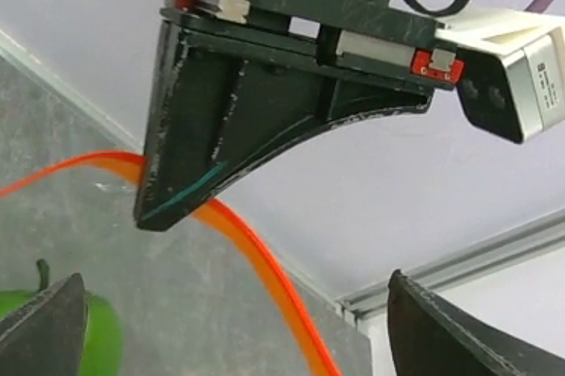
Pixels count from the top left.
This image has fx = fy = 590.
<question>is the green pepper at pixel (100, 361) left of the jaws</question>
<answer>yes</answer>
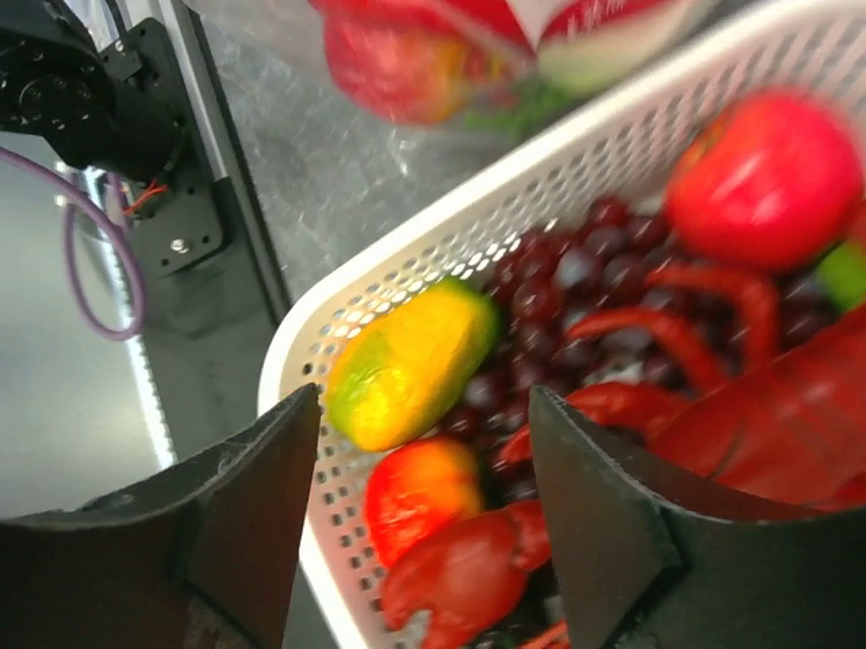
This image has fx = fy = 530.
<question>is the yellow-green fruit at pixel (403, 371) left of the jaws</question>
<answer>yes</answer>
